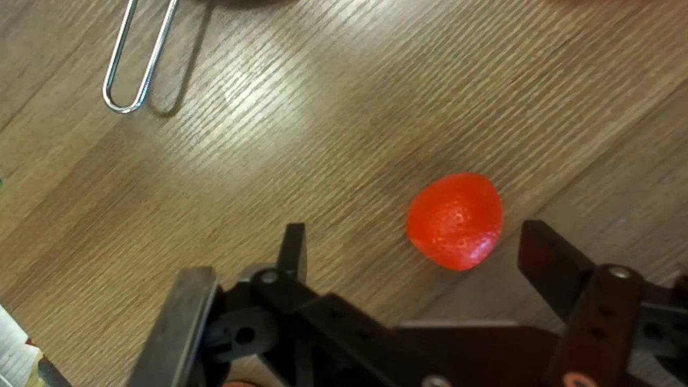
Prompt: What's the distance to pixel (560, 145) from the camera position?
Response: 200 millimeters

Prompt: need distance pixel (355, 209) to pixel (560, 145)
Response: 110 millimeters

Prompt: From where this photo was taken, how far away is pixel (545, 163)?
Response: 202 millimeters

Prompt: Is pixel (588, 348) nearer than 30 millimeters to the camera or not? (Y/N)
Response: N

